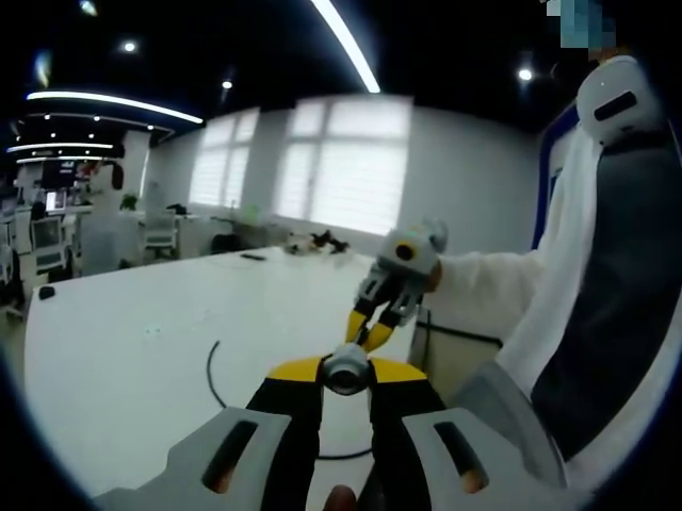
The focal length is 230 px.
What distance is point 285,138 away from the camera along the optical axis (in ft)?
8.879

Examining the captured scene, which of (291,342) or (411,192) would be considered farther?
(411,192)

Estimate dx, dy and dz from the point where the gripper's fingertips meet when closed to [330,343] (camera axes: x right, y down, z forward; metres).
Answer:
(-0.042, 0.188, 0.501)

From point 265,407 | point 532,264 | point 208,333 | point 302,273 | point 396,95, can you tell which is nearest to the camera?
point 265,407

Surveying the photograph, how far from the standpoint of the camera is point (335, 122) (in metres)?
2.459

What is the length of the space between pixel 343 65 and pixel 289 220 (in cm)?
219.6

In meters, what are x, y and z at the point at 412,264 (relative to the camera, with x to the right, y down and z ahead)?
(0.087, 0.009, 0.278)

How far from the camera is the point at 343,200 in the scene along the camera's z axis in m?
2.577

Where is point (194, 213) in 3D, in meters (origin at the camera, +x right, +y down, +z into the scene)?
(-2.769, -0.819, 3.451)

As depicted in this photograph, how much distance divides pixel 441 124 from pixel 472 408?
266.6 centimetres

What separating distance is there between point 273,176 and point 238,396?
294.7 centimetres

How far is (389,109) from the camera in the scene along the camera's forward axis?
221.9 cm

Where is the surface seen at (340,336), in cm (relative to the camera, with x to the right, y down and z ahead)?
(-1.2, 24.3, 66.2)

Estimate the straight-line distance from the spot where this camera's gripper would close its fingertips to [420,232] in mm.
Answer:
204

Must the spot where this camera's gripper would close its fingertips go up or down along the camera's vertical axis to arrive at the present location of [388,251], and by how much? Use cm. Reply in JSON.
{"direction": "up", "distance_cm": 6.6}

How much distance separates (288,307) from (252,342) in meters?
0.269

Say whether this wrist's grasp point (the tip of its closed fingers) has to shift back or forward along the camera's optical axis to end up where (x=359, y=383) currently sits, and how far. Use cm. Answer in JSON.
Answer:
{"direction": "back", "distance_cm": 2.6}

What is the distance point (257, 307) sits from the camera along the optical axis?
2.436ft

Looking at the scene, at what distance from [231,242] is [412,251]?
1.588 meters

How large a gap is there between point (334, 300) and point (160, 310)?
68.7cm

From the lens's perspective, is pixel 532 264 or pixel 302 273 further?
pixel 302 273

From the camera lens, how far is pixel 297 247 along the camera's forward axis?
1662 mm

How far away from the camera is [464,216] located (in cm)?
212.7

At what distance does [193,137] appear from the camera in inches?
130.36

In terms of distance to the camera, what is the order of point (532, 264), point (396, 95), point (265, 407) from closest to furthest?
point (265, 407) < point (532, 264) < point (396, 95)

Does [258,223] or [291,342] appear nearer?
[291,342]

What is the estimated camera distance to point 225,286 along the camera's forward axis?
0.848 metres
